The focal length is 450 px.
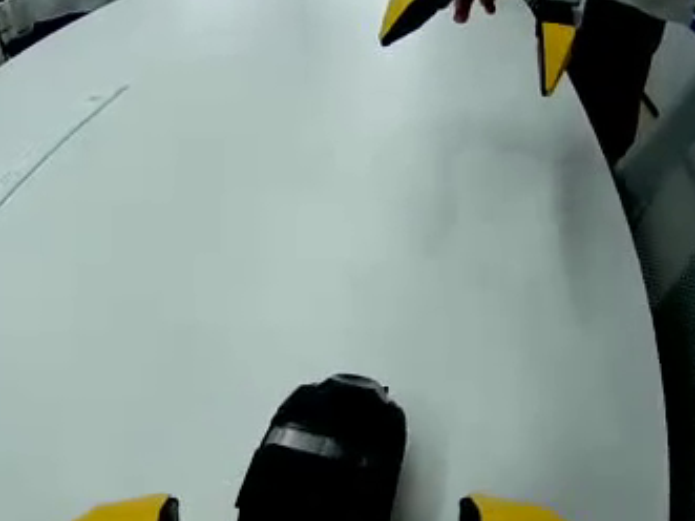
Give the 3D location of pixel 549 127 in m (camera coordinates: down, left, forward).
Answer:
(-0.142, -0.209, 0.416)

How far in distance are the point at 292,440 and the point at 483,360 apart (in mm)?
140

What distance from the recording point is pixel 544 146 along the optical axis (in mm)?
388

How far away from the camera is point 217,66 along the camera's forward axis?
53.1 cm

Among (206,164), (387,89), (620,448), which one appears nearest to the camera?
(620,448)

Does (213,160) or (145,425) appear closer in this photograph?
(145,425)

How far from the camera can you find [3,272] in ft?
0.925

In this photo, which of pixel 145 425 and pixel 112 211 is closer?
pixel 145 425

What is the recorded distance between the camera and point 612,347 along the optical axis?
23.4 cm

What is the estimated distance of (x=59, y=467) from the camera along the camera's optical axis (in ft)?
0.596

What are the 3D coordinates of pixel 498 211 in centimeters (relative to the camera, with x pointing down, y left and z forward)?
(-3.8, -11.3, 31.9)

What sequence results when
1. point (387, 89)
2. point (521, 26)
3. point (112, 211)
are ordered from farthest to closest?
point (521, 26) > point (387, 89) > point (112, 211)

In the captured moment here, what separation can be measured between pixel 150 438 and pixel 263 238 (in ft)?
0.497

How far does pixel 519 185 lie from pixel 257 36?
481 mm

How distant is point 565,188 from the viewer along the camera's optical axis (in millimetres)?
343

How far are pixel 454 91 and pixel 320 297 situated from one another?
0.322 meters

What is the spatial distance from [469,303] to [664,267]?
0.238 m

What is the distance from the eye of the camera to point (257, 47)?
577 millimetres

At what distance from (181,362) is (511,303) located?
19.7 centimetres

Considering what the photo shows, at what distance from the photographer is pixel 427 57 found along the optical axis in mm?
540

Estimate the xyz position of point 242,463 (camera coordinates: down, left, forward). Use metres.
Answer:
(0.096, 0.050, 0.192)

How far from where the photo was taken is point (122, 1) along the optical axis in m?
1.055

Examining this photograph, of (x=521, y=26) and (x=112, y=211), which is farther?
(x=521, y=26)
